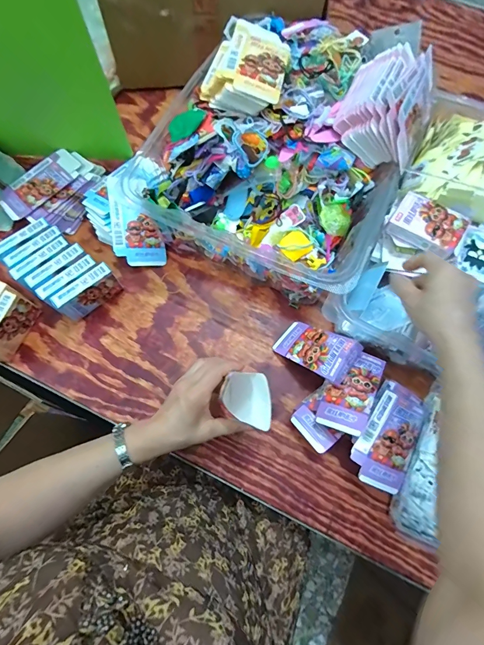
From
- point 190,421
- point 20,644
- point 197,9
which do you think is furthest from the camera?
point 197,9

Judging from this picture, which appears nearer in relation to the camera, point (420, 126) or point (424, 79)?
point (424, 79)

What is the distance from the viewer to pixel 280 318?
0.57 meters

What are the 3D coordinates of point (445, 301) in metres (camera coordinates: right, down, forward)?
(0.208, -0.021, 0.352)

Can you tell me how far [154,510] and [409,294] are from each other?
1.379ft

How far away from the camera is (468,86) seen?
30.63 inches

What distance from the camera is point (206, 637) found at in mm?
236

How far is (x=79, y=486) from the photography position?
0.37 meters

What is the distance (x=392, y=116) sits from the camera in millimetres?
446

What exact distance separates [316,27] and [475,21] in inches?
24.12

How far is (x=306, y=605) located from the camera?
0.97 metres

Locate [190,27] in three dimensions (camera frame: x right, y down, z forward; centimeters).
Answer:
(-9.6, -55.6, 64.8)

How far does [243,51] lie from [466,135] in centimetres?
37.0

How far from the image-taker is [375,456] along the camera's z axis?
1.459 feet

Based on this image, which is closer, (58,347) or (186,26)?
(58,347)

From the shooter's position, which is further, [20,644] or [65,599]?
[65,599]

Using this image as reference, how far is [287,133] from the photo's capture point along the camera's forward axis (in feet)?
1.60

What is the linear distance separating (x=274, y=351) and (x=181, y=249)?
9.39 inches

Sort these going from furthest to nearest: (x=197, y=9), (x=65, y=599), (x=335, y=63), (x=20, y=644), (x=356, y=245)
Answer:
(x=197, y=9), (x=335, y=63), (x=356, y=245), (x=65, y=599), (x=20, y=644)

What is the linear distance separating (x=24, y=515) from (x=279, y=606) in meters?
0.33

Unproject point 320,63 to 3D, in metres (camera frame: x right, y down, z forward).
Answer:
(0.115, -0.380, 0.504)

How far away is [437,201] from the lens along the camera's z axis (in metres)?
0.49

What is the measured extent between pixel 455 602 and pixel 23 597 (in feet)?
0.95
